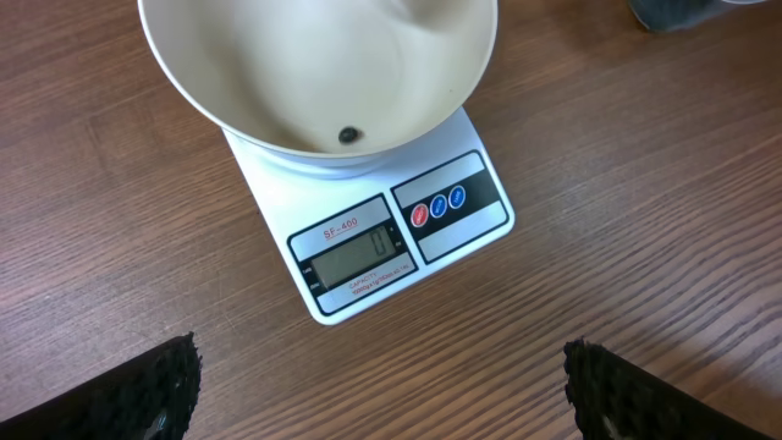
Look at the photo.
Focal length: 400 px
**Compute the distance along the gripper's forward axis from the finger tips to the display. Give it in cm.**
Along the tool axis, the display sits beyond the tool tip by 14.9 cm.

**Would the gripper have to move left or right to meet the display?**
Relative to my fingers, the display is on my left.

